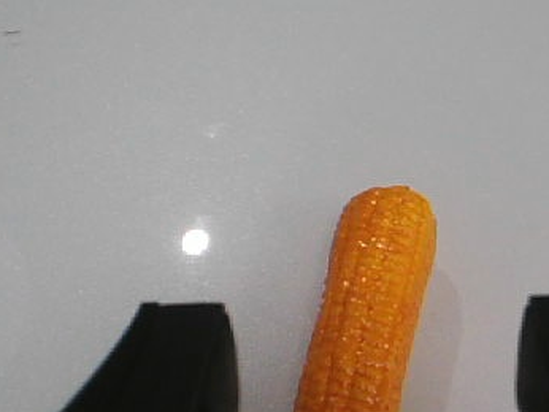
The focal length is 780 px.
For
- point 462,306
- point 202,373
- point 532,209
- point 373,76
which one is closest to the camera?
point 202,373

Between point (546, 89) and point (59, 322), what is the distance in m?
0.275

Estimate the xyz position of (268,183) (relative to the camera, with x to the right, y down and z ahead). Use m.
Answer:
(-0.003, -0.012, 0.399)

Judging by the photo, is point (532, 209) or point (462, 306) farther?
point (532, 209)

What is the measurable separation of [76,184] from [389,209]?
0.555 feet

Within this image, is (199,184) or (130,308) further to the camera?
(199,184)

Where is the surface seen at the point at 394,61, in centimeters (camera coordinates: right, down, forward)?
(6.8, -8.3, 44.0)

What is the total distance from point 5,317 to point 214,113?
0.473 ft

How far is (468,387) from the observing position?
330mm

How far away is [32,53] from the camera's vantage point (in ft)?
1.534

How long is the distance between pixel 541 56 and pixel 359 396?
0.790 ft

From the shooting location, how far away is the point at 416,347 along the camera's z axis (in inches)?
13.48

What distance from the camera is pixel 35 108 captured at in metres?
0.443

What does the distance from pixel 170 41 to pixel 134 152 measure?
8.3cm

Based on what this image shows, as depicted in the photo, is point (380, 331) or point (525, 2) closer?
point (380, 331)

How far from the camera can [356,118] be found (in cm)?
41.8

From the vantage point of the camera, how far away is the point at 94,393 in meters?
0.096

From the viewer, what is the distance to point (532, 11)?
452mm

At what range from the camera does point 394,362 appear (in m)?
0.302

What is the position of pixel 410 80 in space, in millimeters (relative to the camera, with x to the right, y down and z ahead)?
(76, -71, 430)

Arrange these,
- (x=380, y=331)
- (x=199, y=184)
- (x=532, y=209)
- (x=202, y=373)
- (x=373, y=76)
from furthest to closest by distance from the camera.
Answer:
(x=373, y=76), (x=199, y=184), (x=532, y=209), (x=380, y=331), (x=202, y=373)

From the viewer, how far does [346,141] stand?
41.0 centimetres
